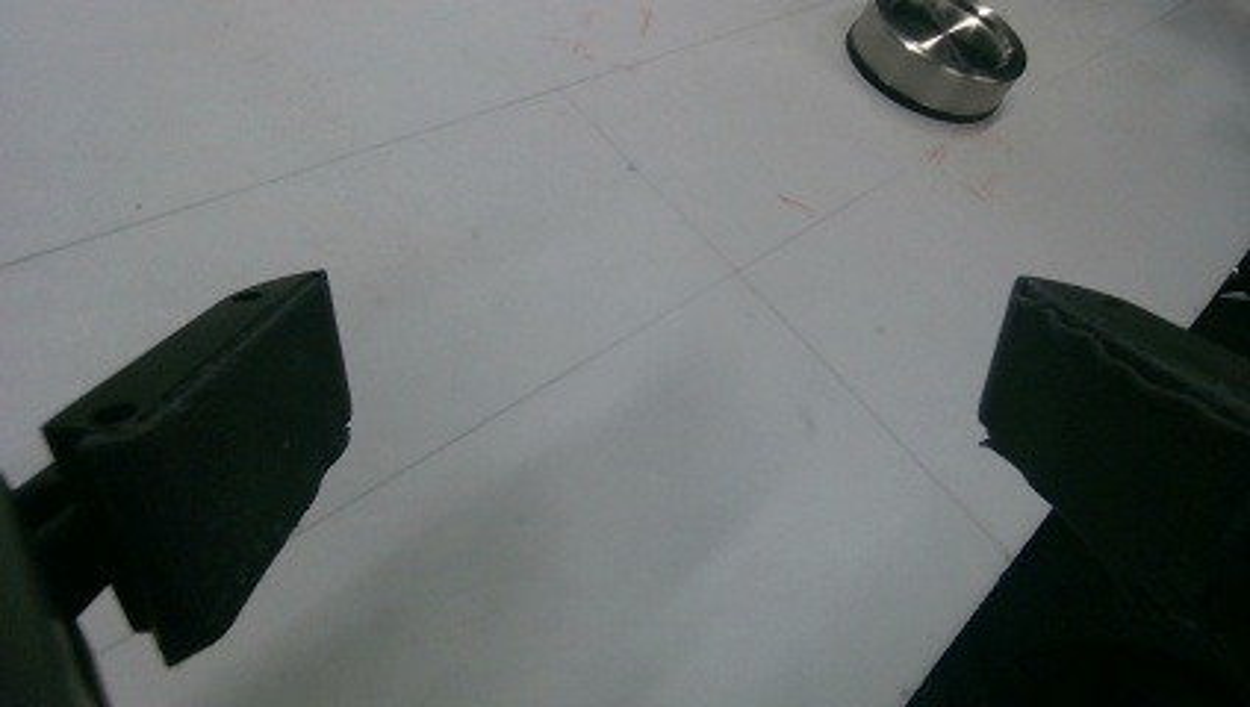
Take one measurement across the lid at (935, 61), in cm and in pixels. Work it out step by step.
Real size ≈ 7.0 cm
Opposite edges: (853, 61), (1024, 61)
Size in pixels = 1024 − 853 = 171 px
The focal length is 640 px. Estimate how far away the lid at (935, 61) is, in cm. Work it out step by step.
Distance from the camera = focal length × real size / size in pixels = 640 × 7.0 / 171 = 26.2 cm
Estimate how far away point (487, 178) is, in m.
0.192
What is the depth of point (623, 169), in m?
0.208
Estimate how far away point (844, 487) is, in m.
0.165
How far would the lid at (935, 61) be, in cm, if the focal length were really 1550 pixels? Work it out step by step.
Distance from the camera = focal length × real size / size in pixels = 1550 × 7.0 / 171 = 63.5 cm
